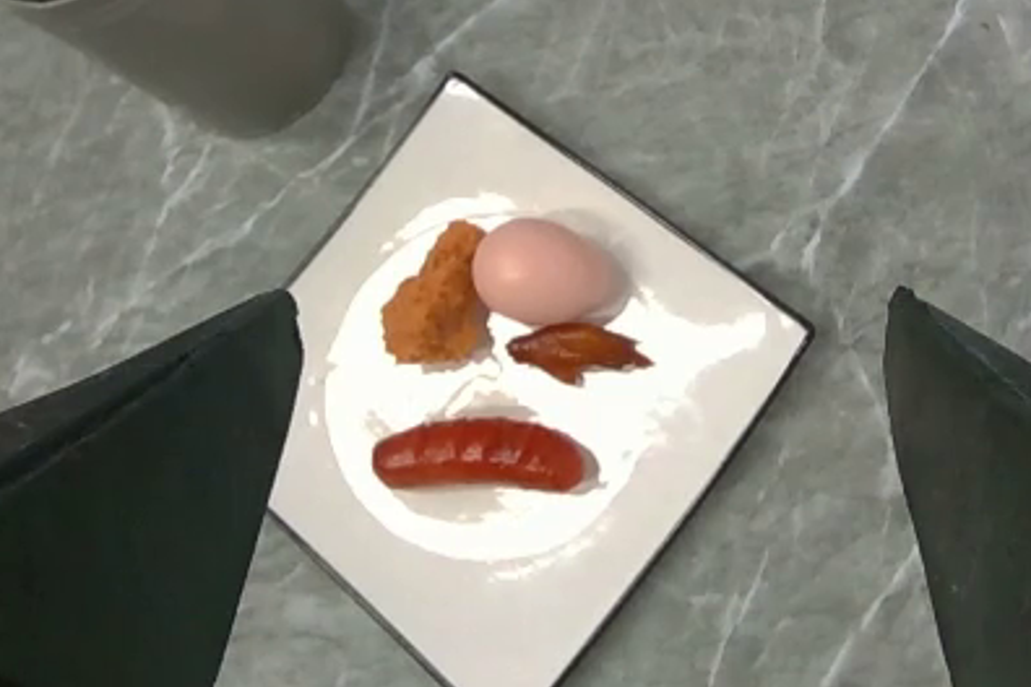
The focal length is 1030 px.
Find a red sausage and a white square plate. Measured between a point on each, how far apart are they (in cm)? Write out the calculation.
Red sausage: pixel (454, 451), depth ≈ 44.0 cm
White square plate: pixel (493, 581), depth ≈ 43.8 cm
Offset across the image ≈ 5.8 cm
Depth offset = 44.0 - 43.8 = 0.2 cm
Total distance = √(offset across the image² + depth offset²) = √(5.8² + 0.2²) = 5.8 cm
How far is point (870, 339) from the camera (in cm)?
45.8
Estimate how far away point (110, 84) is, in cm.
55.7
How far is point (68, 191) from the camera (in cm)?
54.2
